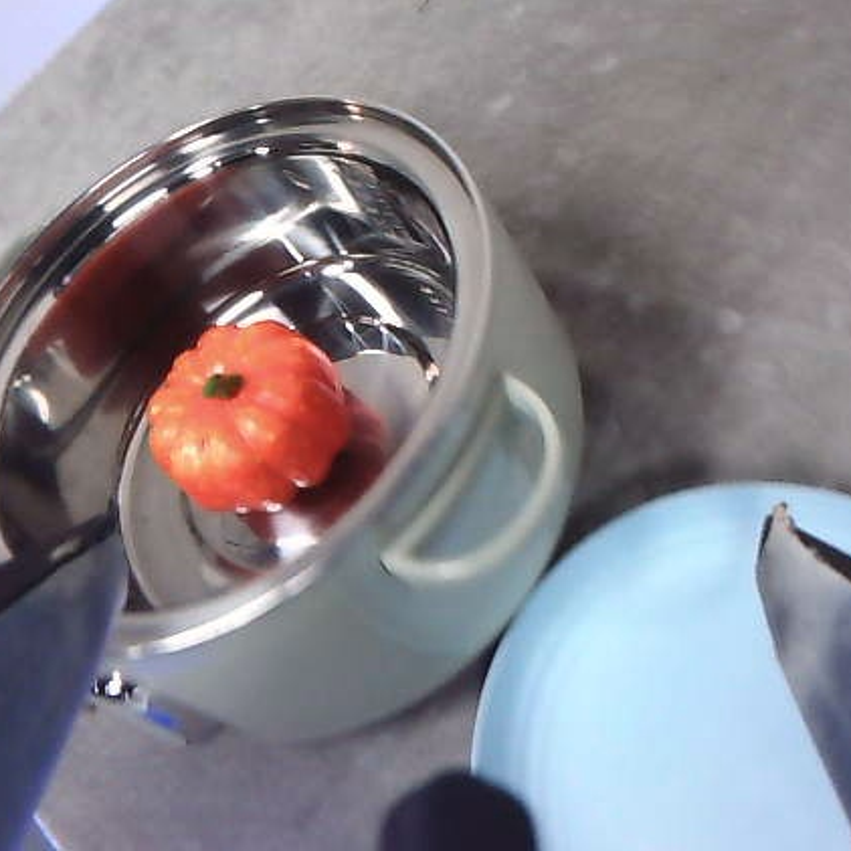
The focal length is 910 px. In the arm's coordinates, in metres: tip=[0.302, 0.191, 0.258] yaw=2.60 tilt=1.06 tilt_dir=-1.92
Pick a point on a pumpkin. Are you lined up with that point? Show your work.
Pumpkin: pixel (247, 417)
Spot straight below the gripper: (664, 846)
Offset right in the image ≈ -0.126 m
Offset up in the image ≈ 0.136 m
Image right, in the arm's axes = (cos(yaw), sin(yaw)) = (cos(2.60), sin(2.60)) = (-0.857, 0.516)
Image up, in the arm's axes = (-sin(yaw), cos(yaw)) = (-0.516, -0.857)
Move = offset right * image right + offset up * image up = -0.126 * (-0.857, 0.516) + 0.136 * (-0.516, -0.857) = (0.038, -0.182) m
Target = tip + move = (0.302, 0.191) + (0.038, -0.182) = (0.340, 0.009) m
Length of the move = sqrt(0.038^2 + (-0.182)^2) = 0.186 m
Lined up (within 0.02 m)? 0.186 >= 0.02, so no
